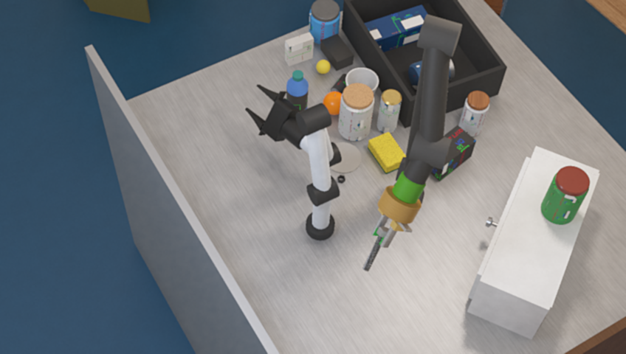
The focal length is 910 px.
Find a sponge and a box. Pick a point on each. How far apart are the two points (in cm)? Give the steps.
Sponge: at (386, 152), depth: about 241.1 cm
Box: at (397, 28), depth: about 260.4 cm
Gap in the image plane: about 36.2 cm
Depth gap = 260.4 - 241.1 = 19.3 cm
Distance = sqrt(gap in the image plane^2 + depth gap^2) = sqrt(36.2^2 + 19.3^2) = 41.0 cm
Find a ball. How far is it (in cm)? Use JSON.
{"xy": [323, 66], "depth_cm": 256.7}
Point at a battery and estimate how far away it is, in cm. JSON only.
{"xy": [339, 84], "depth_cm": 253.6}
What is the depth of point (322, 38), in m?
2.630
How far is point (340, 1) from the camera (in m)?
3.794
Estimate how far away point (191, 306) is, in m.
2.550
